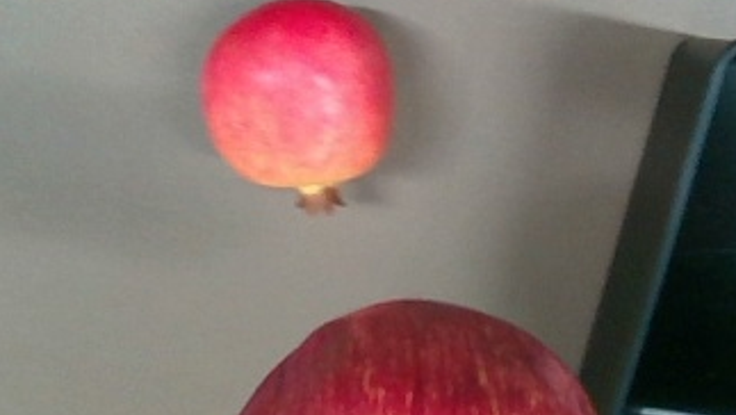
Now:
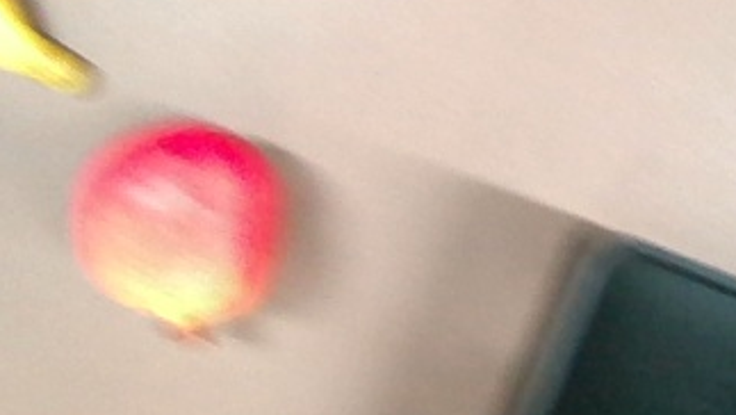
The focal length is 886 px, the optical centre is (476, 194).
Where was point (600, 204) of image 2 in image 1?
[696, 16]
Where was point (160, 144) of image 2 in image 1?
[269, 25]
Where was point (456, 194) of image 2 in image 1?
[553, 29]
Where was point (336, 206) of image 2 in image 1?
[436, 60]
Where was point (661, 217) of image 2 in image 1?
out of view
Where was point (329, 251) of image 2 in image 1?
[437, 105]
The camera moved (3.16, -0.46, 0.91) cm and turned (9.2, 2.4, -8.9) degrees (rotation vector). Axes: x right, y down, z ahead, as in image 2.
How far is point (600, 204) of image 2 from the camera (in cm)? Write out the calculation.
Match in image 1: (696, 16)
Lens distortion: small
With the camera's turn undone = (696, 16) rotated by (-9.2, -2.4, 8.9) degrees = (667, 193)
Shift in x = 667 - 600 = 67 px
Pixels from centre = 667 - 476 = 191 px
Depth = (focal length · move right - pixels from centre · move ahead) / shift = (886 · 3.16 - 191 · 0.91) / 67 = (2799.76 - 173.81) / 67 = 2625.95 / 67 = 39.2 cm
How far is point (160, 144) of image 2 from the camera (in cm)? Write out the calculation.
Match in image 1: (269, 25)
Lens distortion: small
With the camera's turn undone = (269, 25) rotated by (-9.2, -2.4, 8.9) degrees = (252, 135)
Shift in x = 252 - 160 = 92 px
Pixels from centre = 252 - 476 = -224 px
Depth = (focal length · move right - pixels from centre · move ahead) / shift = (886 · 3.16 - (-224) · 0.91) / 92 = (2799.76 - (-203.84)) / 92 = 3003.6 / 92 = 32.6 cm
